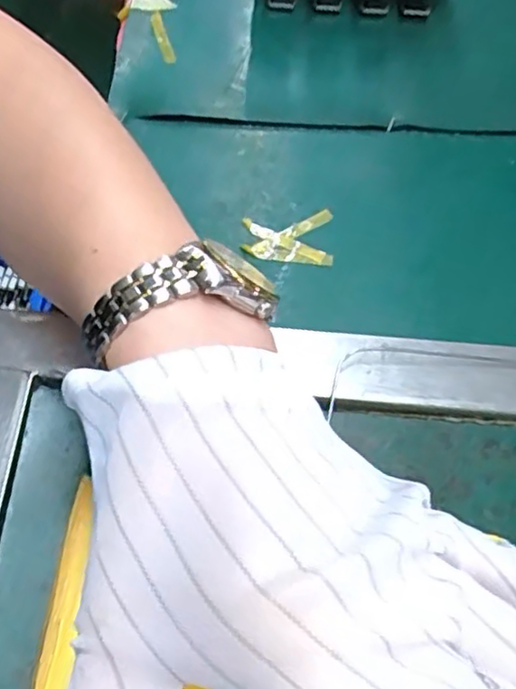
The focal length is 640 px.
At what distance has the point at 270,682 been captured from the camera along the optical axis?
0.14 meters

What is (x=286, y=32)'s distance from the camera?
37.9cm

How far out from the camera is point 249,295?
0.631 ft

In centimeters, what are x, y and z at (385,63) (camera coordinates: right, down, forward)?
(6.4, -14.7, 36.5)

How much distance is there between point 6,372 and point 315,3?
287 millimetres

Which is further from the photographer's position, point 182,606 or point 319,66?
point 319,66

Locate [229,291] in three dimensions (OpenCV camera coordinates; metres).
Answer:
(-0.010, -0.015, 0.189)

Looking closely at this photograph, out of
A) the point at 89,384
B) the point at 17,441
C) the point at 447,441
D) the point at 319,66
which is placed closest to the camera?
the point at 89,384

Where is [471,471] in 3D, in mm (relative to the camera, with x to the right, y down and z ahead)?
(74, 47, 242)

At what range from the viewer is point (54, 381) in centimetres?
23.7

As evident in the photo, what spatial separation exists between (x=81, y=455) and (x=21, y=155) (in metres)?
0.12

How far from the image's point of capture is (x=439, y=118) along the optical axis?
13.07 inches

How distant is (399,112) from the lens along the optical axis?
33.7 centimetres

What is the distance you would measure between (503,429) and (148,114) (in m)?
0.22

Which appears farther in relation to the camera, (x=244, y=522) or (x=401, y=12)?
(x=401, y=12)

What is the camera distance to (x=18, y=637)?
19.0 cm

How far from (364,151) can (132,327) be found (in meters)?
0.19

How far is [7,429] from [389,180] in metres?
0.20

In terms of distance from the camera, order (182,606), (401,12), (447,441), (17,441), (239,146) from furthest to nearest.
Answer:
(401,12) → (239,146) → (447,441) → (17,441) → (182,606)

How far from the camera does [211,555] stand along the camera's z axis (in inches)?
5.74

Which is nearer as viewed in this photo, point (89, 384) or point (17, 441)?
point (89, 384)

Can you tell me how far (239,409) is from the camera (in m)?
0.17

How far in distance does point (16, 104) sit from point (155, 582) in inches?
7.46
